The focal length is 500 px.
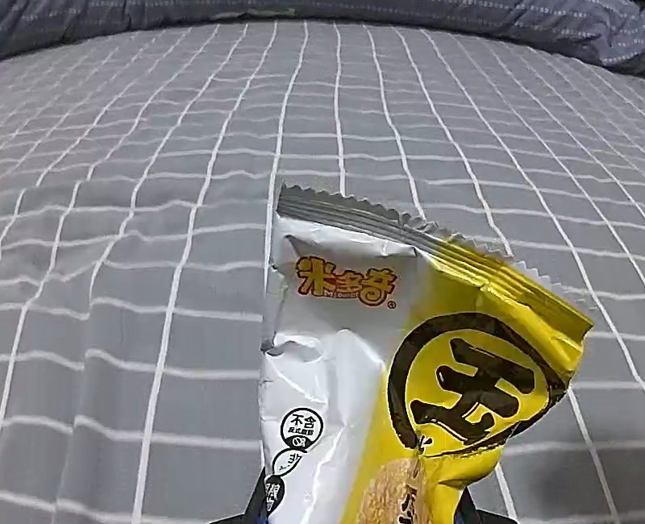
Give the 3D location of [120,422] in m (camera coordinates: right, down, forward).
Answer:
(-0.087, 0.064, 0.190)

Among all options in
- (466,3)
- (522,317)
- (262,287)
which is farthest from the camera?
(466,3)

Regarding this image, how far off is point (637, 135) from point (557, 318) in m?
0.580

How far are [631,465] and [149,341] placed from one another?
236 mm

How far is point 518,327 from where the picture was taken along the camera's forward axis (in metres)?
0.097

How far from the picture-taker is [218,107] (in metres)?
0.483

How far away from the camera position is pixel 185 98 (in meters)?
0.509

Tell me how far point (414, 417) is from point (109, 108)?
0.518 m

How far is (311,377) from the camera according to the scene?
4.39 inches

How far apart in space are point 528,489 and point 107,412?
182 millimetres

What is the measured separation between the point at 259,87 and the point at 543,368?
50.4cm

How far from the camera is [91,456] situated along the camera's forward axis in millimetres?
175

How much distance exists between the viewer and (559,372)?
93mm

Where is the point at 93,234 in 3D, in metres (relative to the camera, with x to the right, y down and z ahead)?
(-0.150, -0.023, 0.305)

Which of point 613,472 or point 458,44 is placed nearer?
point 613,472

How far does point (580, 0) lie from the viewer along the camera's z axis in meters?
0.751

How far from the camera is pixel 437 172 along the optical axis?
14.78 inches

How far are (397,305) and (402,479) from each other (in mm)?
39

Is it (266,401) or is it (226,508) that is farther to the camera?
(226,508)

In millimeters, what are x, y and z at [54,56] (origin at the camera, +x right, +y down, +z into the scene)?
(-465, -383, 730)

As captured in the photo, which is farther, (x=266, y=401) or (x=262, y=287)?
(x=262, y=287)

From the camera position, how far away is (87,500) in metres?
0.160

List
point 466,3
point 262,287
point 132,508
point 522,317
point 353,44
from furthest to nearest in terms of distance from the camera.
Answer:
1. point 466,3
2. point 353,44
3. point 262,287
4. point 132,508
5. point 522,317
